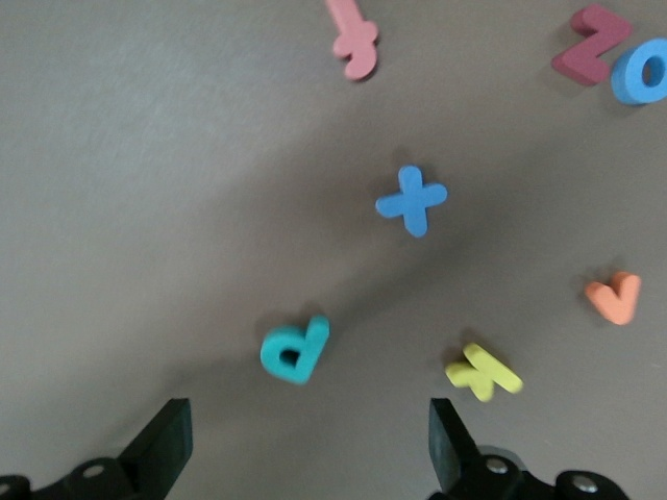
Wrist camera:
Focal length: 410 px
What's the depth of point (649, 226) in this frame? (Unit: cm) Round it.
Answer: 19 centimetres.
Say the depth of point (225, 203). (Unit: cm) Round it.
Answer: 17 centimetres.
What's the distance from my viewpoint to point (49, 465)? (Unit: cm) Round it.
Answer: 19 centimetres.
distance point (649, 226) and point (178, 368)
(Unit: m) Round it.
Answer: 0.23 metres.
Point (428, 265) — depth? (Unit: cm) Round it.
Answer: 19 centimetres.
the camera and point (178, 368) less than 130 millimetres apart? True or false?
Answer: False.
